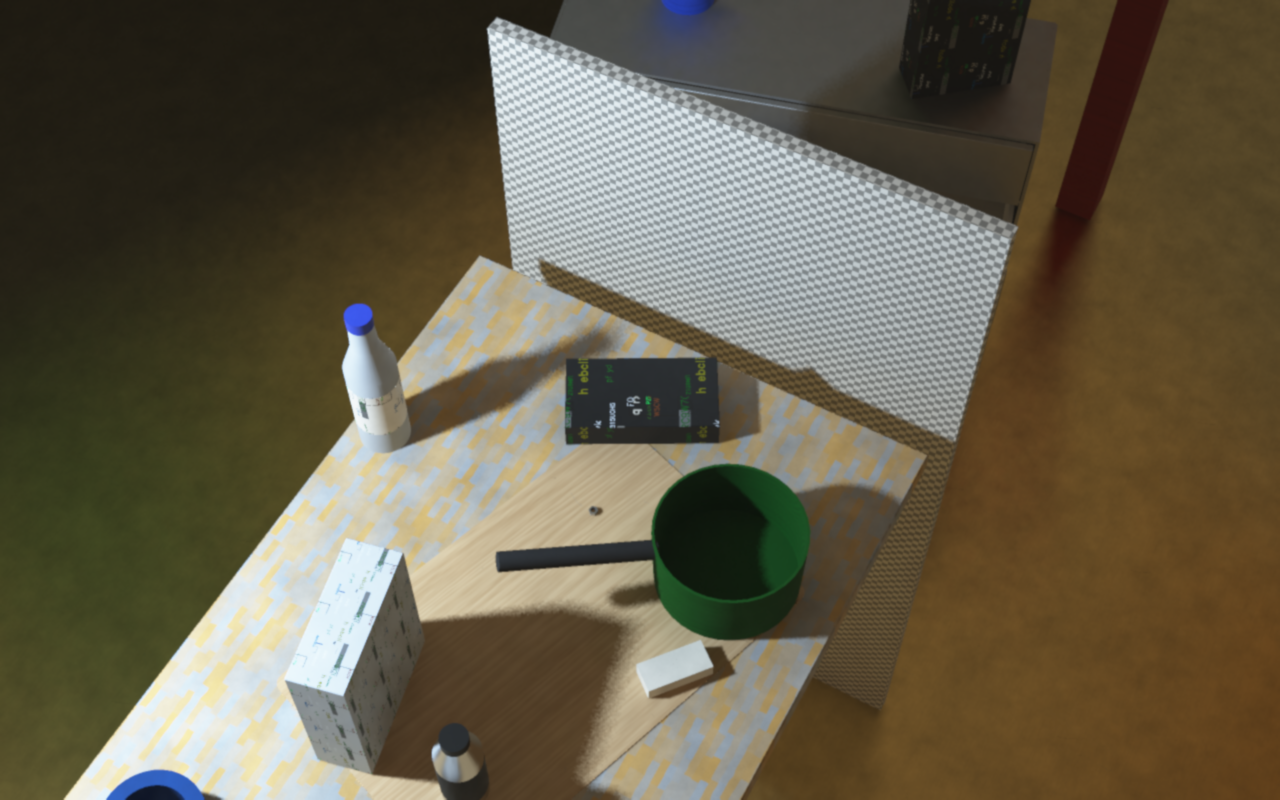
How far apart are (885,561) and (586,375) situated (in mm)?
618

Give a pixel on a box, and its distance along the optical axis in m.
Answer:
(642, 401), 2.017 m

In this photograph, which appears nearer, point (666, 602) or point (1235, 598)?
point (666, 602)

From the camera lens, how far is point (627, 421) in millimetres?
2001

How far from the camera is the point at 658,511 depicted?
1.875 metres

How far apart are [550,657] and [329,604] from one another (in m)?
0.289

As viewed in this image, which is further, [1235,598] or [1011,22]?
[1235,598]

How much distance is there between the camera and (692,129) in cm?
191.8

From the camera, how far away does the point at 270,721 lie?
1.840 m

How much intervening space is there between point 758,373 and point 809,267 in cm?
25.7

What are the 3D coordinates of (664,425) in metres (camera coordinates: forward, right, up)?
(1.998, 0.028, -0.029)

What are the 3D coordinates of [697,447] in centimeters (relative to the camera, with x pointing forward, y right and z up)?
(202.7, 6.7, -5.5)

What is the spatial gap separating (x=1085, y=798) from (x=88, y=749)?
1.577 metres

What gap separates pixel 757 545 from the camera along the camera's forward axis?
1.949 m

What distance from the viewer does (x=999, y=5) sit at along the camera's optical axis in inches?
97.86

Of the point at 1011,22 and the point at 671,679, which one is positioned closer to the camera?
the point at 671,679

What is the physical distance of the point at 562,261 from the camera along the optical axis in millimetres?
2257

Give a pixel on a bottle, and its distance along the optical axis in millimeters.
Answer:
(374, 385), 1909 millimeters

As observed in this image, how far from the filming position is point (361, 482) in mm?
2002
